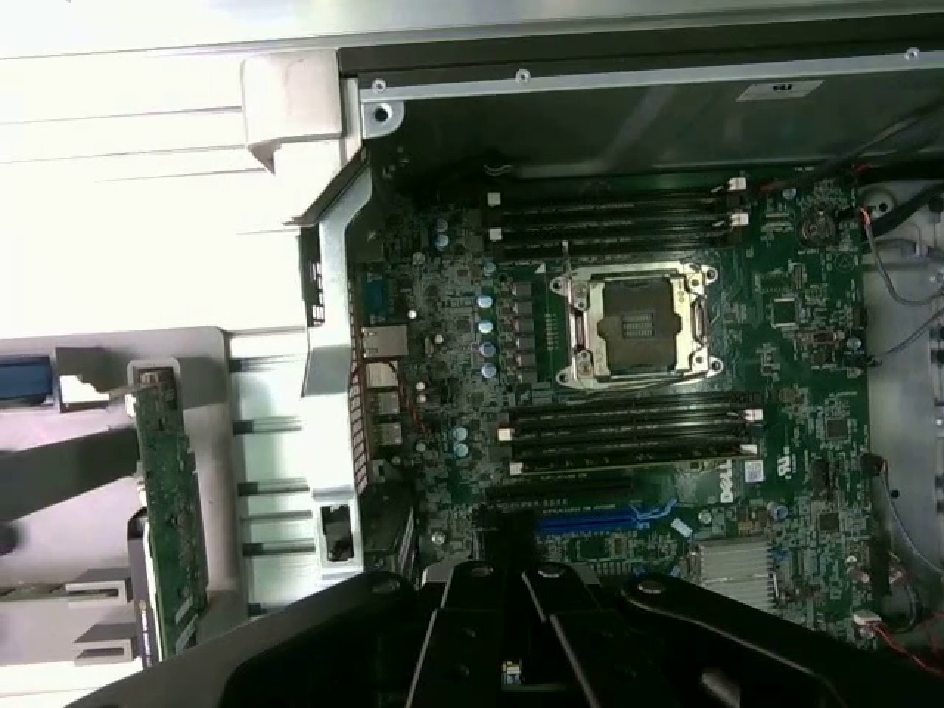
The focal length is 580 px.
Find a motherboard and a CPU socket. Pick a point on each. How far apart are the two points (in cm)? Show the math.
Motherboard: pixel (614, 368), depth: about 34.8 cm
CPU socket: pixel (637, 313), depth: about 34.8 cm
Difference across the image: about 3.6 cm
Depth difference = 34.8 - 34.8 = 0.0 cm
Distance = sqrt(difference across the image^2 + depth difference^2) = sqrt(3.6^2 + 0.0^2) = 3.6 cm
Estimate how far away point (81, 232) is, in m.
0.363
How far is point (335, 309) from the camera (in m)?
0.215
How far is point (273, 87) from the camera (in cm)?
19.7
